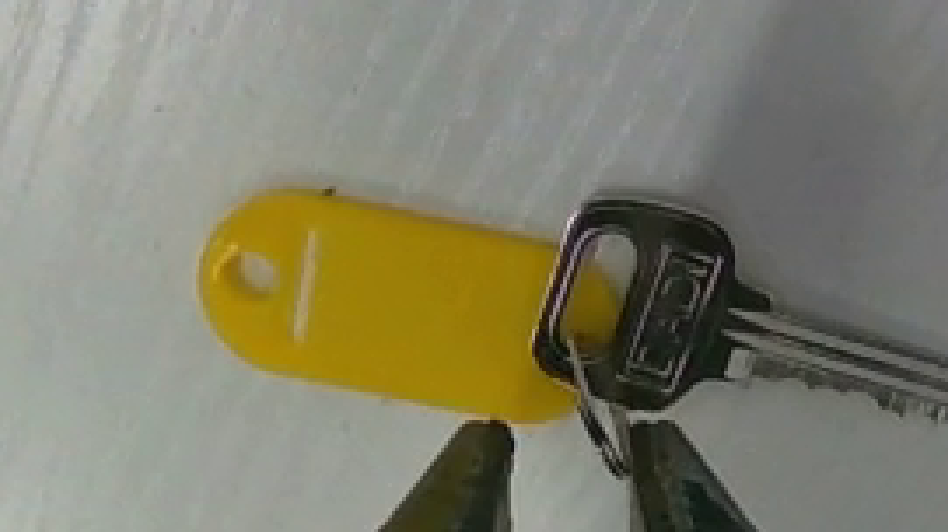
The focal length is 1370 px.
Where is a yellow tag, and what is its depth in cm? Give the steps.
Position in the image: (390, 302)
Opposite edges: (200, 261), (529, 331)
Size in the image = sqrt((529 - 200)^2 + (331 - 261)^2) = 336 px
Physical size: about 3.9 cm
Depth = focal length * physical size / size in the image = 1370 * 3.9 / 336 = 15.9 cm
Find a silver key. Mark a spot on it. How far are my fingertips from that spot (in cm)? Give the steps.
Where the fingertips would meet: pixel (571, 446), depth: about 14.9 cm
Silver key: pixel (694, 323), depth: about 15.6 cm
Forward = object depth - fingertip depth = 15.6 - 14.9 = 0.7 cm
Right of the fingertips: about 1.4 cm
Down from the fingertips: about -1.3 cm
Total distance = sqrt(forward^2 + right^2 + down^2) = sqrt(0.7^2 + 1.4^2 + (-1.3)^2) = 2.0 cm
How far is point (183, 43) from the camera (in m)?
0.15
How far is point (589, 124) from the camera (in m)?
0.15
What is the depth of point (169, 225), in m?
0.16
